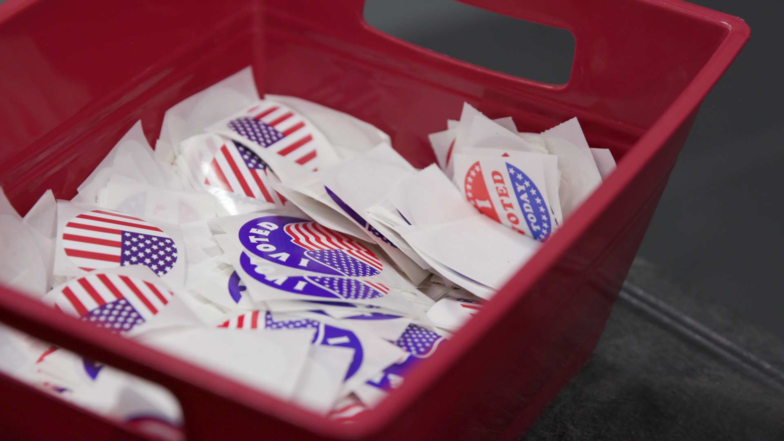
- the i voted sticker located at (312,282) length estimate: 1.9 inches.
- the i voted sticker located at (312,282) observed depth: 12.3 inches.
